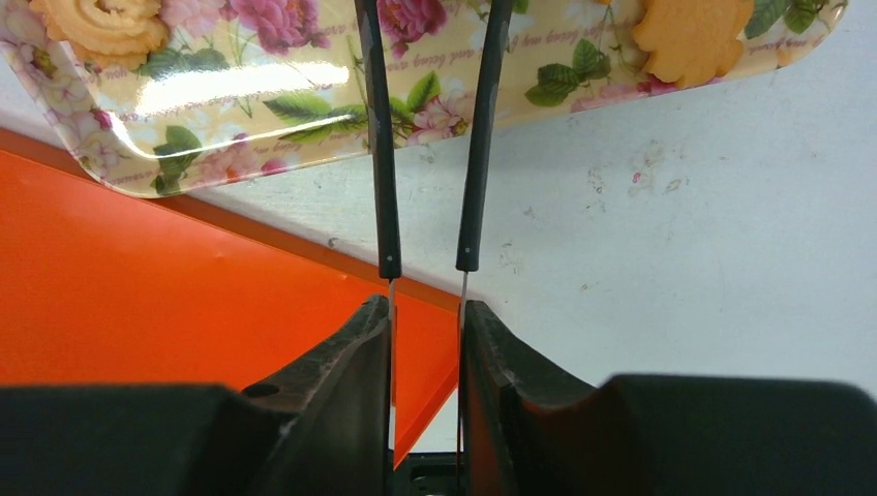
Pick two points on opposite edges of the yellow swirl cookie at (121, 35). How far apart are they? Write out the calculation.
True size ≈ 4.1 cm
Edge pixels: (50, 35), (169, 35)
Size in the image = 169 - 50 = 119 px
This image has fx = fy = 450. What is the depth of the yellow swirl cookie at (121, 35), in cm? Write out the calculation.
Distance = focal length × true size / size in the image = 450 × 4.1 / 119 = 15.5 cm
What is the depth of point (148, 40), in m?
0.158
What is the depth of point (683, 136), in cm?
20.4
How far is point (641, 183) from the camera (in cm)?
21.5
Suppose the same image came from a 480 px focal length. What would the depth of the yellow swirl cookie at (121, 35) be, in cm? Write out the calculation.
Distance = focal length × true size / size in the image = 480 × 4.1 / 119 = 16.5 cm
